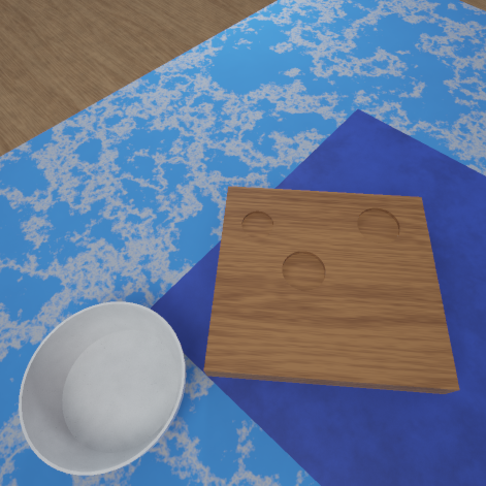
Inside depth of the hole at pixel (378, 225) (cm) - 0.4 centimeters
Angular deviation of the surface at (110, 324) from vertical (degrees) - 20°
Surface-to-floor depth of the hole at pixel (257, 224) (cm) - 0.3 centimeters
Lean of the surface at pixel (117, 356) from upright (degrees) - 90°
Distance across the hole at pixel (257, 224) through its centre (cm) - 3.3 centimeters
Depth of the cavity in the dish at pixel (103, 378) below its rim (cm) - 4.3 centimeters
